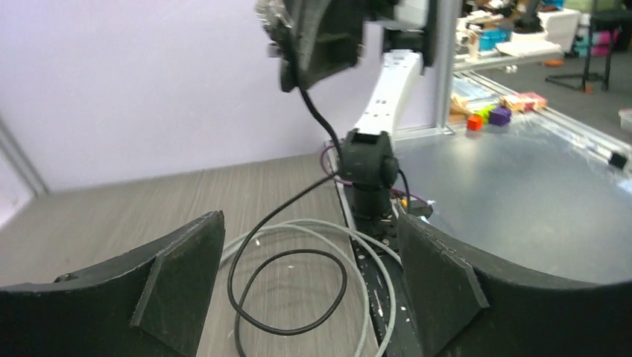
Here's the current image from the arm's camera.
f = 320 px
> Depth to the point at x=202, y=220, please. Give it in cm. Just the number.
12.8
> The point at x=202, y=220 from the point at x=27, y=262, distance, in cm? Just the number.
66.4
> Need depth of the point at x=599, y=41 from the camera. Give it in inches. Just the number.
134.2
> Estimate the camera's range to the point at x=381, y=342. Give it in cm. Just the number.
37.3
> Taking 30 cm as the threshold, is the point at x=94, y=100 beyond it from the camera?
yes
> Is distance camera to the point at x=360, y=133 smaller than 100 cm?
yes
